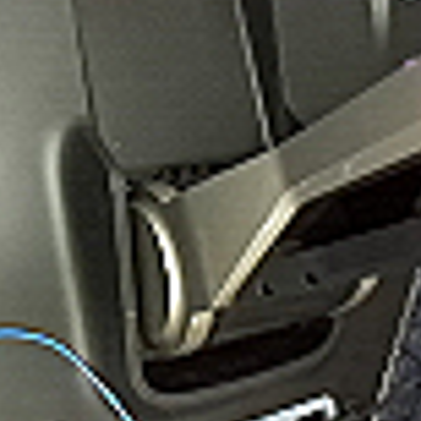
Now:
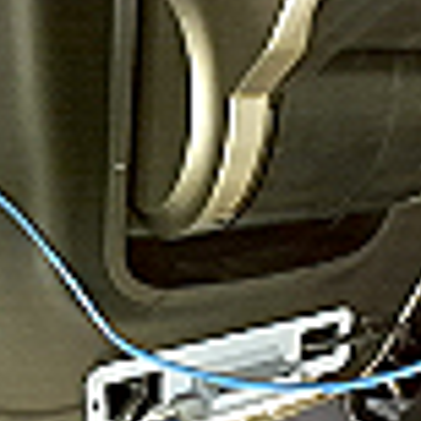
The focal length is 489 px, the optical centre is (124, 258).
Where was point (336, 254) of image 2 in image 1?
[302, 353]
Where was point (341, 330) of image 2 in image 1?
[329, 414]
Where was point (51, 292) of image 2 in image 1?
[94, 407]
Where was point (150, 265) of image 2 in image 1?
[162, 377]
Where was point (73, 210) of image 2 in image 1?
[104, 346]
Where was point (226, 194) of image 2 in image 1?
[198, 325]
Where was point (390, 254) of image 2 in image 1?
[353, 347]
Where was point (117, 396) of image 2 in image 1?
out of view
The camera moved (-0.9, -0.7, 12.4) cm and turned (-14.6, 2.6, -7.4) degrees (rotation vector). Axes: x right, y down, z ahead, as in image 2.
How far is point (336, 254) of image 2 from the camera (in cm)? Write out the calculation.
In image 1: (302, 353)
Lens distortion: small
Without the rotation = (302, 353) rotated by (14.6, -2.6, 7.4) degrees = (268, 247)
Shift in x = 268 - 336 = -68 px
Pixels from centre = 268 - 124 = 144 px
Depth = (focal length × move right - pixels from centre × move ahead) / shift = (489 × (-0.9) - 144 × 12.4) / (-68) = (-440.1 - 1785.6) / (-68) = -2225.7 / (-68) = 32.7 cm
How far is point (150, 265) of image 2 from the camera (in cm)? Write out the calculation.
In image 1: (162, 377)
Lens distortion: small
Without the rotation = (162, 377) rotated by (14.6, -2.6, 7.4) degrees = (132, 253)
Shift in x = 132 - 150 = -18 px
Pixels from centre = 132 - 124 = 8 px
Depth = (focal length × move right - pixels from centre × move ahead) / shift = (489 × (-0.9) - 8 × 12.4) / (-18) = (-440.1 - 99.2) / (-18) = -539.3 / (-18) = 30.0 cm
